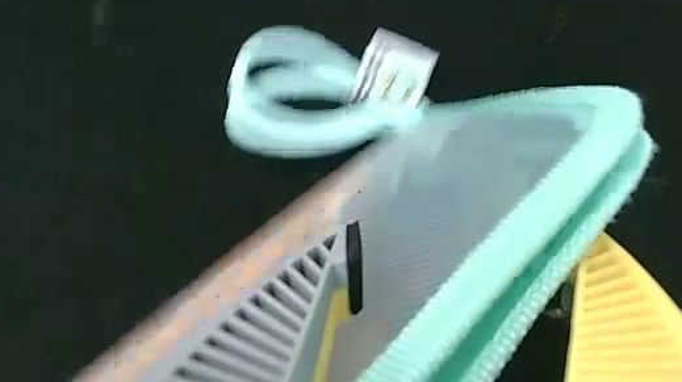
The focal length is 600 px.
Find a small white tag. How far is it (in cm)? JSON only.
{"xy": [396, 71], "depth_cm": 28.0}
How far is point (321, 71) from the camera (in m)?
0.276
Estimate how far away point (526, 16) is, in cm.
31.3
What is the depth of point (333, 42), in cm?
28.5
